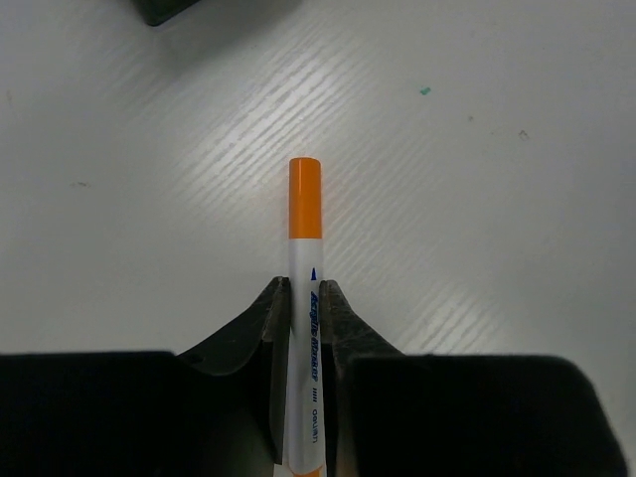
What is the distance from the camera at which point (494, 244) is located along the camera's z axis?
0.160 m

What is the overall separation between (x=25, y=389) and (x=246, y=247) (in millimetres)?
121

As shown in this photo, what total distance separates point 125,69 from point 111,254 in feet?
0.241

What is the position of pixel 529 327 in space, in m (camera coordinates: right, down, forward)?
(0.087, 0.035, 0.161)

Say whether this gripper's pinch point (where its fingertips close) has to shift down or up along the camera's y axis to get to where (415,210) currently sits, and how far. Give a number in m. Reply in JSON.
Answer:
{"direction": "up", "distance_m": 0.030}

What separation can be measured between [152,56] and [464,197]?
138mm

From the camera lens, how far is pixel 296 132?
0.511 feet

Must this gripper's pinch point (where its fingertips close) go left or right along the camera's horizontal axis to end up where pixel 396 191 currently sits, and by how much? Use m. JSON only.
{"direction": "right", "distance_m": 0.036}

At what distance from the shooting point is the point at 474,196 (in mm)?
160

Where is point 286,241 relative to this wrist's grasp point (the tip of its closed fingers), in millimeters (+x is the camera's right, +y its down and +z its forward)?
(-8, -17, 5)

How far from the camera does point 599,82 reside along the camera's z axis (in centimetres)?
16.5

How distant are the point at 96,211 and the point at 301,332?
0.303 ft

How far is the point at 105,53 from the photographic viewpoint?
0.152m

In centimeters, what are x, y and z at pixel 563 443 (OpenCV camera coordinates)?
(1.9, 1.5, 3.0)

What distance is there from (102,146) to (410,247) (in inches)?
5.05

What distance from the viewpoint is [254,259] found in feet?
0.504

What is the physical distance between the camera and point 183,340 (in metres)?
0.151

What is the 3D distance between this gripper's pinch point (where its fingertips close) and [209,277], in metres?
0.038

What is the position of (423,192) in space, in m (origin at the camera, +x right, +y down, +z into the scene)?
(0.042, -0.021, 0.159)

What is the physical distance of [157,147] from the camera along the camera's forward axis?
0.499 feet

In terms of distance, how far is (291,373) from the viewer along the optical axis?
0.145m

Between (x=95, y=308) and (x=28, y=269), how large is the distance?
0.030 m
